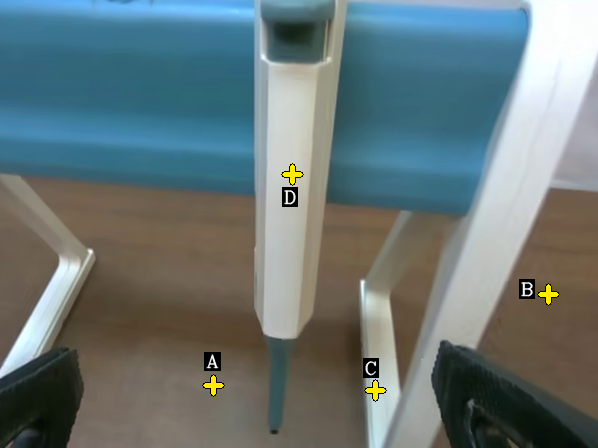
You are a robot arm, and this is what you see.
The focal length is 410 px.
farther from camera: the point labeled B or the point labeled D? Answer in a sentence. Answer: The point labeled B, it's more distant.
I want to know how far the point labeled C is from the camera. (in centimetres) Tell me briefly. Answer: Roughly 31.8 cm from the viewpoint.
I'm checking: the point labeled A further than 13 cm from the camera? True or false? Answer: true
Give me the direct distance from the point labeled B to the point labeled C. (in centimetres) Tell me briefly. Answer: Roughly 21.5 cm.
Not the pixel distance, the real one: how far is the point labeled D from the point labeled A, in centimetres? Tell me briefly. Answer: 25.0 cm or so.
